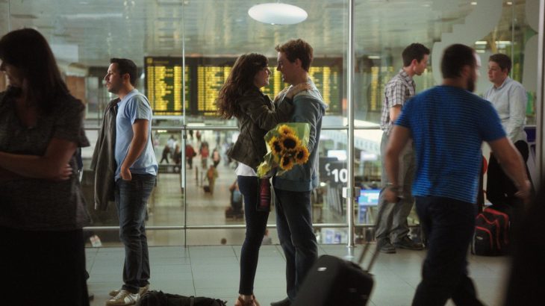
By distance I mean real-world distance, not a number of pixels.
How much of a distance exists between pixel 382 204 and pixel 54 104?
4078 millimetres

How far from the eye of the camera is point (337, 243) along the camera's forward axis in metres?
7.32

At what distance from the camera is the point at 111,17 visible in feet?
22.9

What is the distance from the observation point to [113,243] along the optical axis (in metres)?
7.11

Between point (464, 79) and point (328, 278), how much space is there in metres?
1.30

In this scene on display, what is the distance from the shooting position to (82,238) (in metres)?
2.85

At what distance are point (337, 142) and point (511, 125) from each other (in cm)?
175

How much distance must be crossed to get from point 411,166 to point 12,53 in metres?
4.42

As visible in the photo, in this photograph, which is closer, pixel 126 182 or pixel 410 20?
pixel 126 182

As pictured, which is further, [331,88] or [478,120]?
[331,88]

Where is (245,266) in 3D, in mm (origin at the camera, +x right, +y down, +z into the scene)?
(-170, 727, 4574)

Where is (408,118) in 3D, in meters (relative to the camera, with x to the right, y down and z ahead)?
(0.71, -0.18, 3.71)

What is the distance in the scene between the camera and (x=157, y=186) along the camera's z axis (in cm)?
730

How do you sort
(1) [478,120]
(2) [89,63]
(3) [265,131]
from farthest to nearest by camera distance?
(2) [89,63]
(3) [265,131]
(1) [478,120]

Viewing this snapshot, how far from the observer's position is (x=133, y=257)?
4.90 metres

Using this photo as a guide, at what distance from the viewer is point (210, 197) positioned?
747 cm

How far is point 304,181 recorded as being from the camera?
436cm

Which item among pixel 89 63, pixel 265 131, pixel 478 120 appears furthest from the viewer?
pixel 89 63

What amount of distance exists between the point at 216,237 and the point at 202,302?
2.97 m

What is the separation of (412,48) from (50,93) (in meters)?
4.39

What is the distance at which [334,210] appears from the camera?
7457 mm

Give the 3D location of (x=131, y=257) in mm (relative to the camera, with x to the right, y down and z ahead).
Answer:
(-969, 717, 4898)

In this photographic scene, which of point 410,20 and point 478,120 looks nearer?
point 478,120
